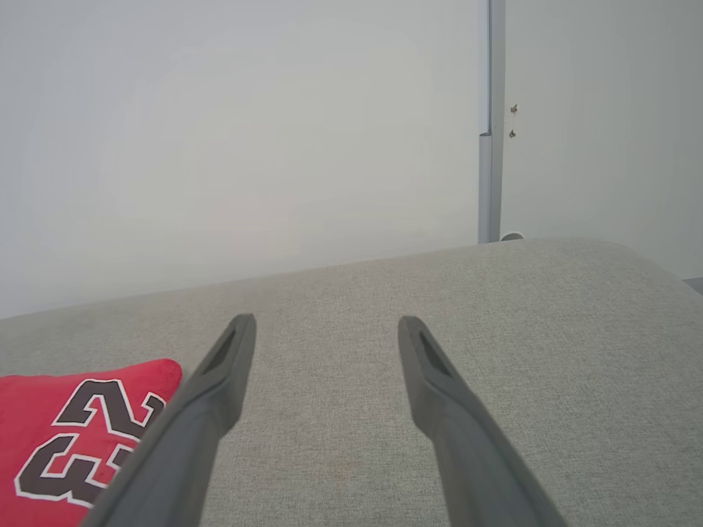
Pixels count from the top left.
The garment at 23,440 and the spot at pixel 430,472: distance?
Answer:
around 0.282m
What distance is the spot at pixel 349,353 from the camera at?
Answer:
around 0.314m
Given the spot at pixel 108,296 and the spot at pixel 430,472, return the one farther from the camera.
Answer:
the spot at pixel 108,296
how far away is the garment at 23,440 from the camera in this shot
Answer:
around 0.233m
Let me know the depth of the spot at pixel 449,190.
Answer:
around 0.606m
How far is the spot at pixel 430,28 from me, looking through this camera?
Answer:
around 0.507m
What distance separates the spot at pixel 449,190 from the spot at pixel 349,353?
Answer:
around 0.387m
